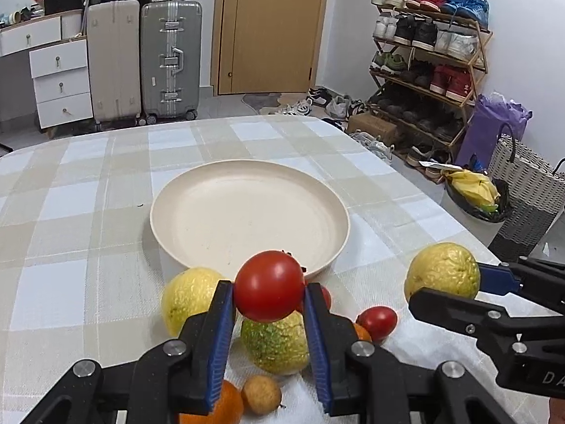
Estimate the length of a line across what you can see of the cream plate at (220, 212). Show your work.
Actual size ≈ 19.8 cm
Edges: (151, 222), (348, 215)
Size in the image = √((348 - 151)² + (222 - 215)²) = 197 px
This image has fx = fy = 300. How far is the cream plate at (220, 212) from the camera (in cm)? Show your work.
Distance from the camera = focal length · actual size / size in the image = 300 · 19.8 / 197 = 30.2 cm
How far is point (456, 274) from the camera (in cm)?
14.2
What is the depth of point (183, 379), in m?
0.070
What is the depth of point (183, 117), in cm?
172.7
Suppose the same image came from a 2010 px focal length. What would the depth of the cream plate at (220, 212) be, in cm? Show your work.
Distance from the camera = focal length · actual size / size in the image = 2010 · 19.8 / 197 = 202.0 cm
